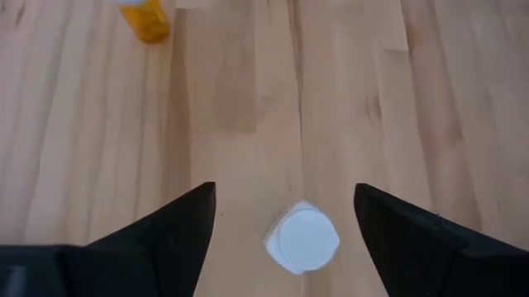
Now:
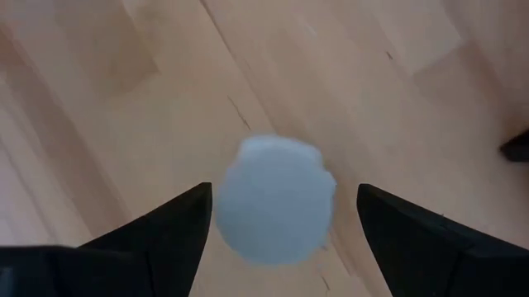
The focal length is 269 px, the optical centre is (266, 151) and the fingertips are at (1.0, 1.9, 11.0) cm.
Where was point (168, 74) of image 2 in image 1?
[260, 137]
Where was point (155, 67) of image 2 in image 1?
[255, 129]
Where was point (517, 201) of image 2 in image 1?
out of view
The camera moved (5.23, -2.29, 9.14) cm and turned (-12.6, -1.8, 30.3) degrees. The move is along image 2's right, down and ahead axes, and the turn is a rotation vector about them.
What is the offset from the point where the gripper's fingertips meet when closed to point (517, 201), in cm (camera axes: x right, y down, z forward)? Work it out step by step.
Match in image 1: out of view, so can't triangulate
Estimated depth: about 16.5 cm
Right of the camera: about 15.6 cm
Down from the camera: about 3.1 cm
Offset = (right, down, depth) - fingertips = (15.6, 3.1, 16.5) - (1.0, 1.9, 11.0) = (14.6, 1.2, 5.5) cm
Is that point where the fingertips would close? no
